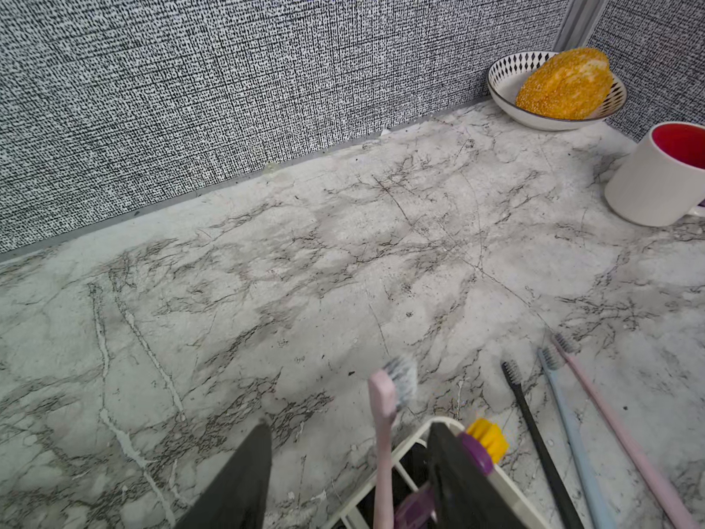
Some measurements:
> For alignment with the toothbrush at (x=659, y=486), how much vertical motion in the tool frame does the gripper need, in inches?
down: 5.9 in
> how much left or right till im lined up with the toothbrush at (x=659, y=486)
Give it in inches.
right: 9.5 in
> What's the depth to the blue brush at (x=598, y=508), in inches?
roughly 8.6 in
> what sideways move puts the gripper in line with the blue brush at (x=598, y=508), in inches?
right: 7.4 in
